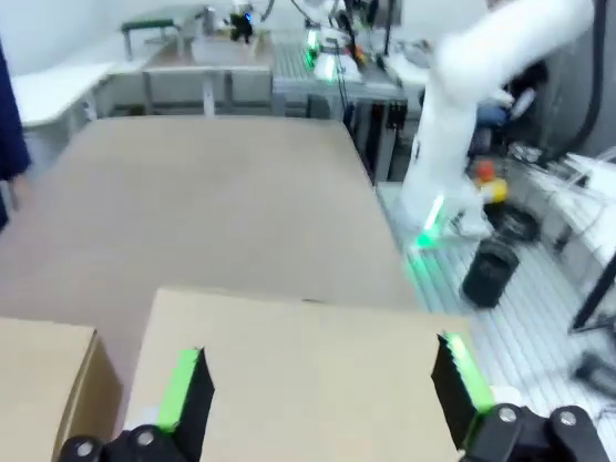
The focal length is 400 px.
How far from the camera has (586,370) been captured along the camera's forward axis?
54.1 cm

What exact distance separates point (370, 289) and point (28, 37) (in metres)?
2.706

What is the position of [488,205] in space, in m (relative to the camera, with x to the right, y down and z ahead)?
(0.452, -0.067, 0.942)

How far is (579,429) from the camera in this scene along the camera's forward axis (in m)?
0.076

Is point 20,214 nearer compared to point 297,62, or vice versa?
point 20,214

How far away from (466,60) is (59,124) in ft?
3.564

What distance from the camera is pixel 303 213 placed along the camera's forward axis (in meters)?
0.598

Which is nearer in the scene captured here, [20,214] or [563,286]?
[20,214]

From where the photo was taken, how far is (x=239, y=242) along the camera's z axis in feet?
1.736

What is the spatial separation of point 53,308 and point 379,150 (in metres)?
1.916

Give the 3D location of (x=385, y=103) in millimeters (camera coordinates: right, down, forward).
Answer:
(400, -664, 2000)

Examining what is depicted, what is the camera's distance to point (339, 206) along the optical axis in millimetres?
624

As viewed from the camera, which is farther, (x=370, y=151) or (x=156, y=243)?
(x=370, y=151)

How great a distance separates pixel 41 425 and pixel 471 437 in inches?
10.27

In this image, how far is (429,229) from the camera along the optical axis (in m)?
0.824

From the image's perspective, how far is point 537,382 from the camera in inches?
21.79

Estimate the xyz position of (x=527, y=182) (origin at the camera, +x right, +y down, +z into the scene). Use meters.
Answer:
(0.578, -0.133, 0.947)

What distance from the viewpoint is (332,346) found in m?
0.367

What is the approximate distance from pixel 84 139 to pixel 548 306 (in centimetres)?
101.3

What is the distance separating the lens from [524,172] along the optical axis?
37.59 inches

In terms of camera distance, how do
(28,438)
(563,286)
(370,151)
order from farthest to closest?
(370,151) → (563,286) → (28,438)

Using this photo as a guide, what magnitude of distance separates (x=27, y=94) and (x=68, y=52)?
1832mm

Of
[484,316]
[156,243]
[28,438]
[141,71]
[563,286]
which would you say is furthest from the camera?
[141,71]
